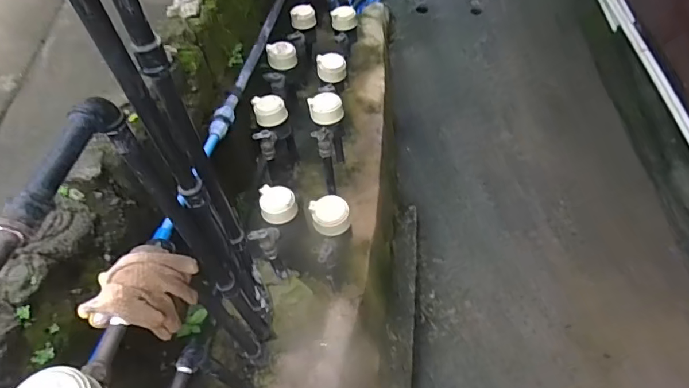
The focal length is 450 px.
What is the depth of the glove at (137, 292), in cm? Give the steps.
Endpoints: (82, 303), (196, 303)
Actual size ≈ 15.8 cm
Apparent size = 196 − 82 = 114 px
Distance from the camera = focal length × actual size / apparent size = 450 × 15.8 / 114 = 62.4 cm
